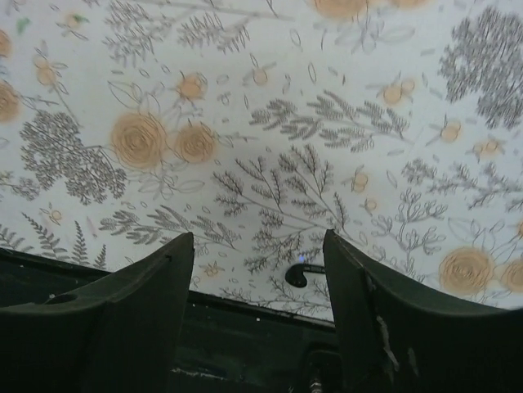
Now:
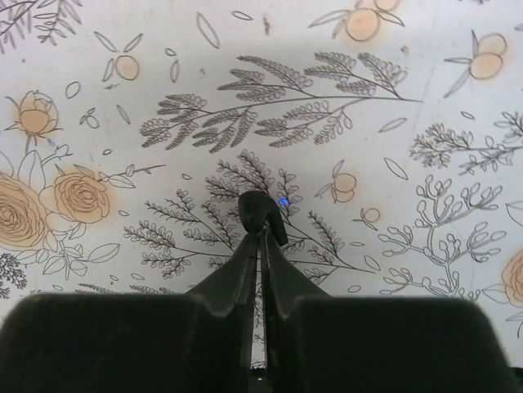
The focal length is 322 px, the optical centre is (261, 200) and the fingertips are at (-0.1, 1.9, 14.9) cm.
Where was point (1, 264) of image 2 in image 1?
[112, 176]
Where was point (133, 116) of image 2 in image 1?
[251, 104]
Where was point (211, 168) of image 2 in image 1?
[285, 148]
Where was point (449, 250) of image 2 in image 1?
[411, 241]
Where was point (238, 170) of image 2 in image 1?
[301, 154]
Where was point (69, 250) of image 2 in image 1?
[167, 178]
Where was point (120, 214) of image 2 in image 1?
[214, 162]
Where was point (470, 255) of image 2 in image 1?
[423, 247]
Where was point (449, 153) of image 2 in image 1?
[422, 178]
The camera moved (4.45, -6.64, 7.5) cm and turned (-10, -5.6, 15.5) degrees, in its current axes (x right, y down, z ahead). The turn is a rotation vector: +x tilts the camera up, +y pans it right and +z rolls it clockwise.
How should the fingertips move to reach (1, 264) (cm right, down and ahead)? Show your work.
Match in image 1: (112, 176)
Lens distortion: small
With the camera's turn undone = (112, 176) rotated by (10, 5.6, -15.5) degrees = (138, 157)
Shift in x = 138 − 1 = 137 px
Pixels from centre = 138 − 261 = -123 px
Depth = (focal length × move right − pixels from centre × move ahead) / shift = (322 × 4.45 − (-123) × 7.5) / 137 = (1432.9 − (-922.5)) / 137 = 2355.4 / 137 = 17.2 cm
Right of the camera ≈ -14.1 cm
Down from the camera ≈ 3.5 cm
Offset = (right, down, depth) − fingertips = (-14.1, 3.5, 17.2) − (-0.1, 1.9, 14.9) = (-14.0, 1.6, 2.3) cm
Between the fingers? no
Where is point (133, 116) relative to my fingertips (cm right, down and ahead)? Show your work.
Match in image 1: (251, 104)
Lens distortion: small
With the camera's turn undone = (251, 104) rotated by (10, 5.6, -15.5) degrees = (248, 42)
Shift in x = 248 − 133 = 115 px
Pixels from centre = 248 − 261 = -13 px
Depth = (focal length × move right − pixels from centre × move ahead) / shift = (322 × 4.45 − (-13) × 7.5) / 115 = (1432.9 − (-97.5)) / 115 = 1530.4 / 115 = 13.3 cm
Right of the camera = (x − centre x) × depth / focal length = (133 − 261) × 13.3 / 322 = -5.3 cm
Down from the camera = (y − centre y) × depth / focal length = (116 − 200) × 13.3 / 322 = -3.5 cm
Offset = (right, down, depth) − fingertips = (-5.3, -3.5, 13.3) − (-0.1, 1.9, 14.9) = (-5.2, -5.4, -1.6) cm
Between the fingers? no
